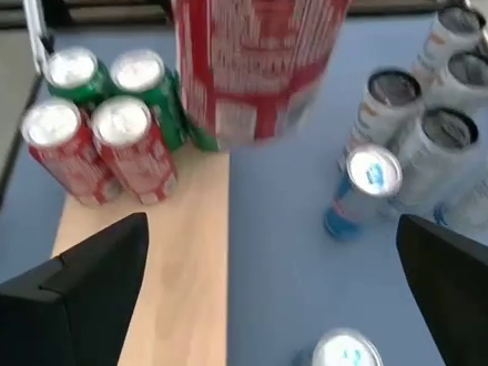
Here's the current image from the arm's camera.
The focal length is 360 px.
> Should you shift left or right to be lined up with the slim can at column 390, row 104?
Confirmed: right.
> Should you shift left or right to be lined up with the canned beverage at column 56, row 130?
Confirmed: left.
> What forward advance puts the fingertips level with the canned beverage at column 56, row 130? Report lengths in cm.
22.5 centimeters.
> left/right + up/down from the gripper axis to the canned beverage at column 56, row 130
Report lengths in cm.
Move the gripper 18.5 centimeters to the left and 2.6 centimeters down.
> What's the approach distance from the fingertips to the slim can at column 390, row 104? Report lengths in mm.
Something like 266 millimeters.
